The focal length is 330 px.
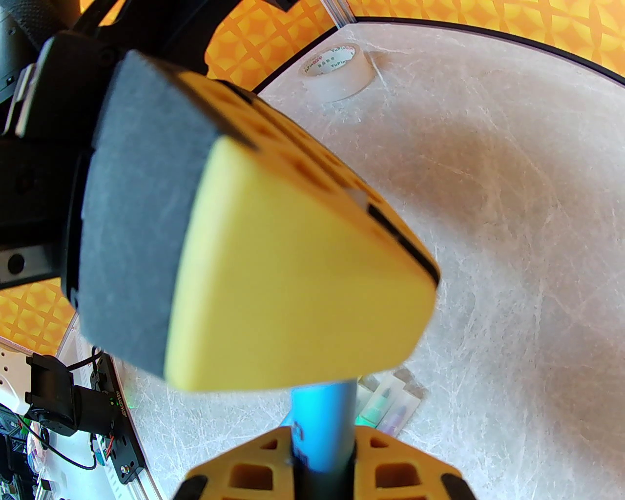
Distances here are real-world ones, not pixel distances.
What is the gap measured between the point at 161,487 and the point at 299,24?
782 mm

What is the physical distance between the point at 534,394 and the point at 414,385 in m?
0.086

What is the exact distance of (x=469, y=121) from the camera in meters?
0.275

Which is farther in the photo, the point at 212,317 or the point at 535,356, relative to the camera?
the point at 535,356

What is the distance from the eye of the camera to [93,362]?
39.6cm

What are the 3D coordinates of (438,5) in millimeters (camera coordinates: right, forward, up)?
(199, 361, 426)

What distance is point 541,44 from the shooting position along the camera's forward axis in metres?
0.276

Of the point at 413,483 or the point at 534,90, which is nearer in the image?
the point at 413,483

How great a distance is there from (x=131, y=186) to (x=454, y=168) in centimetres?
28.1

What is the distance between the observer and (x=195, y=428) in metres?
0.276

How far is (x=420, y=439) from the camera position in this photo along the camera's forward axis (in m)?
0.188

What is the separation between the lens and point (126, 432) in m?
0.308

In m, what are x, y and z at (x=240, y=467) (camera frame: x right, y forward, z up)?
(-0.018, 0.066, -0.048)

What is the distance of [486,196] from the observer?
0.238 m

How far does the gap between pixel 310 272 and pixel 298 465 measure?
5.6 centimetres

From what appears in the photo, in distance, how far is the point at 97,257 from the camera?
0.145 ft

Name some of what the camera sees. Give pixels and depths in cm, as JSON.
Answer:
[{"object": "blue pen", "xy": [324, 420], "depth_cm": 6.3}]

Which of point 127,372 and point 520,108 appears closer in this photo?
point 520,108
